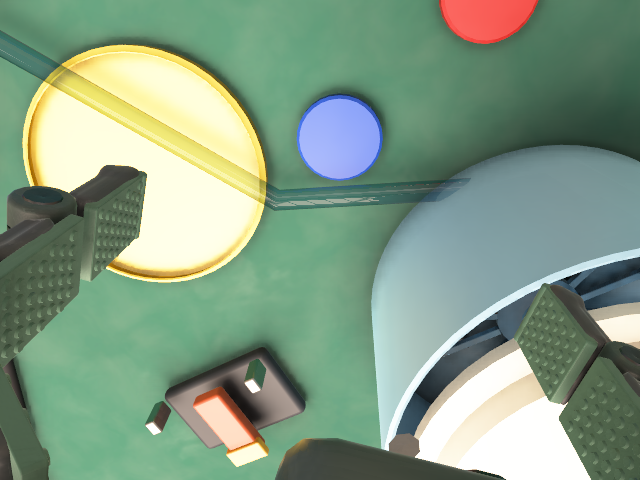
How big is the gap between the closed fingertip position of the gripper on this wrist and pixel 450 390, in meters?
0.104

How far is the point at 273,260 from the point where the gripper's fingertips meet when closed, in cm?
23.0

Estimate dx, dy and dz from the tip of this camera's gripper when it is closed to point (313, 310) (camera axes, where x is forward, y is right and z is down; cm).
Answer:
(24.3, -1.3, 5.3)

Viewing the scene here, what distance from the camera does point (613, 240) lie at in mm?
215

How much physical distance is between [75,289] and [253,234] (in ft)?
0.843

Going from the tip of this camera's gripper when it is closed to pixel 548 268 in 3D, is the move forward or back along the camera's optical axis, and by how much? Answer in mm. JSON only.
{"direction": "forward", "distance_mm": 44}

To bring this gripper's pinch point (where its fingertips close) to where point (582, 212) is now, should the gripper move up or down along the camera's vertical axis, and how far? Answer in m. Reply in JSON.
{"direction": "up", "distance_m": 0.020}

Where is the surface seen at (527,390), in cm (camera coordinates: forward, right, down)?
(21.1, 8.9, 6.4)

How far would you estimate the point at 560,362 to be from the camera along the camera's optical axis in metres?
0.150

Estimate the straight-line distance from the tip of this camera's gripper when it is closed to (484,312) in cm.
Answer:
8.7

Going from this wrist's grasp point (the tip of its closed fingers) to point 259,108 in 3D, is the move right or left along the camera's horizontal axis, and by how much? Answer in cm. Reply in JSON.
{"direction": "left", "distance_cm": 5.0}

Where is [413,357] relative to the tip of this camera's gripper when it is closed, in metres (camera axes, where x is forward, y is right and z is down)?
(0.078, 0.040, 0.053)

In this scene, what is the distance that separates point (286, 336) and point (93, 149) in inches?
8.40

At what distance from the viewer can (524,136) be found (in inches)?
13.61

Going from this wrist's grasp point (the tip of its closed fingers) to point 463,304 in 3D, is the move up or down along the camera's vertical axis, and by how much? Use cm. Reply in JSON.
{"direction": "down", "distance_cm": 2.4}

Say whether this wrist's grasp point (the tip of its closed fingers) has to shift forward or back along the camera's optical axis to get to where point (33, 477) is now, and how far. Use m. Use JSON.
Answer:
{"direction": "back", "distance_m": 0.106}

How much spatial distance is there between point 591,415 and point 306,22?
28.0 cm

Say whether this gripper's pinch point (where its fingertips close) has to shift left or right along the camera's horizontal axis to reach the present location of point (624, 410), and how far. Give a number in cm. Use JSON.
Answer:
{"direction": "right", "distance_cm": 6.7}

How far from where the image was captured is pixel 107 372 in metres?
0.456

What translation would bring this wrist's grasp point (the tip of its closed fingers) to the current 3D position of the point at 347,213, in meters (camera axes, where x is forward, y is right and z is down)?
(0.205, 0.014, -0.027)
